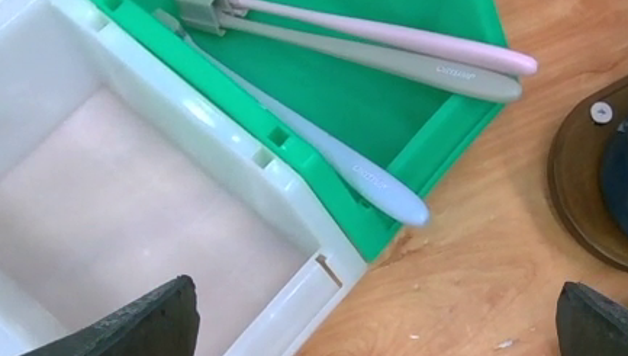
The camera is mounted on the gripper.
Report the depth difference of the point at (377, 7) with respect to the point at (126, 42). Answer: About 6.7 centimeters.
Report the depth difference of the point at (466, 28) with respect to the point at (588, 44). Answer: About -6.2 centimeters.
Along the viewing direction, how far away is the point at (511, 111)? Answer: About 34.1 centimeters.
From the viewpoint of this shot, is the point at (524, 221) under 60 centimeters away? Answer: Yes.
